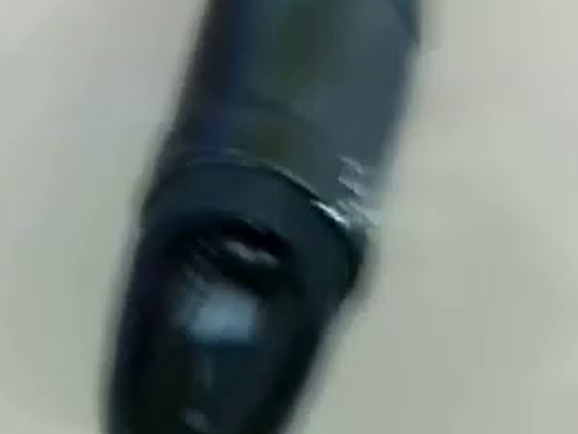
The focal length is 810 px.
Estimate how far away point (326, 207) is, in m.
0.234
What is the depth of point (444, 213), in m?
0.321
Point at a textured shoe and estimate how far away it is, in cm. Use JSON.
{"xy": [257, 211], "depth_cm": 22.6}
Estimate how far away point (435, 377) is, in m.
0.336
